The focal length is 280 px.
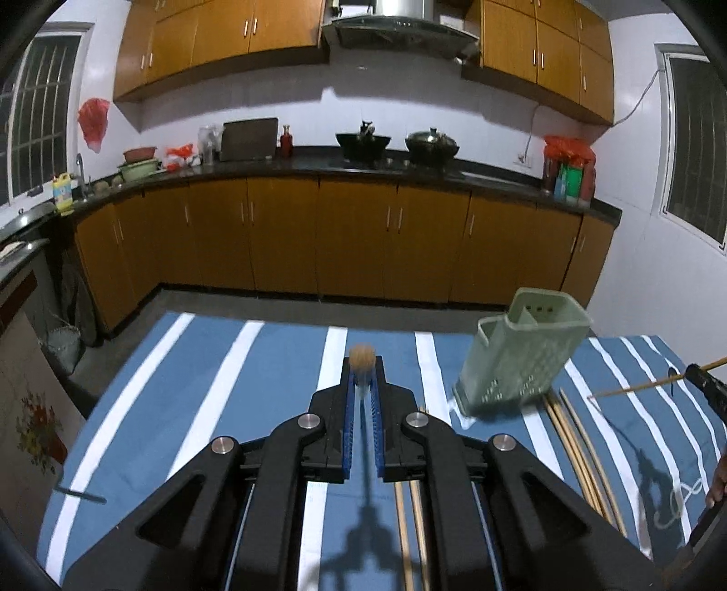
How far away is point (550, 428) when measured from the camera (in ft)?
0.907

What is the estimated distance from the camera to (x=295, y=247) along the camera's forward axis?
146.9 cm

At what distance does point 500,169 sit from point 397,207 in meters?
1.016

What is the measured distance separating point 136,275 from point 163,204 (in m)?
0.468

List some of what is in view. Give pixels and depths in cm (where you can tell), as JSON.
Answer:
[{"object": "green perforated utensil holder", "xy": [514, 359], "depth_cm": 25.2}, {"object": "wooden chopstick", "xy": [362, 357]}]

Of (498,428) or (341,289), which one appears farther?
(341,289)

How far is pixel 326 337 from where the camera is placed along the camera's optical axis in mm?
409

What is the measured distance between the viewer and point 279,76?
142.7 centimetres

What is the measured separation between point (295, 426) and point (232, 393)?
28.0 cm

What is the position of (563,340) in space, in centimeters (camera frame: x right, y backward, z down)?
(21.9, -24.6, 5.0)

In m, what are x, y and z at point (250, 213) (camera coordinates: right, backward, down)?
(-0.597, -1.364, -0.431)

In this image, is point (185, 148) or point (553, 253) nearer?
point (553, 253)

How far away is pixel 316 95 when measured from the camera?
1510mm

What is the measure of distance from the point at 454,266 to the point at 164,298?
1860 millimetres

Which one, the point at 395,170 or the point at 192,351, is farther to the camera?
the point at 395,170

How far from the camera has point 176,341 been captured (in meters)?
0.363

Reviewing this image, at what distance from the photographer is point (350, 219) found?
1.387m

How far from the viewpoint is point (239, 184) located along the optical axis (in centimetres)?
128.1
